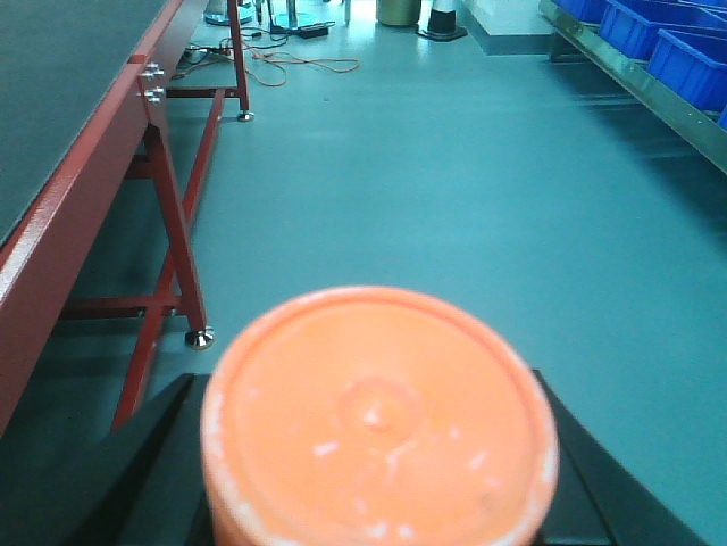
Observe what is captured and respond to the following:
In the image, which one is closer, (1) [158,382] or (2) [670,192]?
(1) [158,382]

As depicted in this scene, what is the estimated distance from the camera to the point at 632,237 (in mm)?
1867

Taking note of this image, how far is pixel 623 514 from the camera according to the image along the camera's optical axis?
0.08m

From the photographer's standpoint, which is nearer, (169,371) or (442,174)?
(169,371)

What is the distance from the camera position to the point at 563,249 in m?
1.81

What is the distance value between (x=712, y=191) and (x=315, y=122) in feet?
5.20

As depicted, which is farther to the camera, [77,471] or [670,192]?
[670,192]

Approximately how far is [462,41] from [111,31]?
97.14 inches

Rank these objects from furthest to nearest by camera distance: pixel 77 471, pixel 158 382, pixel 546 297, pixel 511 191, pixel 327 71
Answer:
pixel 327 71 > pixel 511 191 > pixel 546 297 > pixel 158 382 > pixel 77 471

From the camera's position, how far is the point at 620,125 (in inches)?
96.75

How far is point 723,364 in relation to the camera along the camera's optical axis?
4.836 ft

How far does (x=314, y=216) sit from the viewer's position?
1.94 meters

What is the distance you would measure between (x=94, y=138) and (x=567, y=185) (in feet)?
5.73

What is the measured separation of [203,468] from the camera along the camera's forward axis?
3.47 inches

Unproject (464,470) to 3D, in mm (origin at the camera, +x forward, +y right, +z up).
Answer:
(84, 17, -33)

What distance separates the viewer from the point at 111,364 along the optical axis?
1450mm

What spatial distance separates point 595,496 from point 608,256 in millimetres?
1882

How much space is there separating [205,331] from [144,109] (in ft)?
2.15

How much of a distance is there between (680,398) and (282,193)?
4.505ft

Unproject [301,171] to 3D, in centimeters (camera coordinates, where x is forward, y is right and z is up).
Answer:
(215.6, -19.4, 30.0)

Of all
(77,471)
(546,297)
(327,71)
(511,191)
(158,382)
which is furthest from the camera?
(327,71)

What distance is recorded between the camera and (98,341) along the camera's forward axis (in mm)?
1506

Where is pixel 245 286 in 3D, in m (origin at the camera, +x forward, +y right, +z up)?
(1.666, -0.315, -0.111)
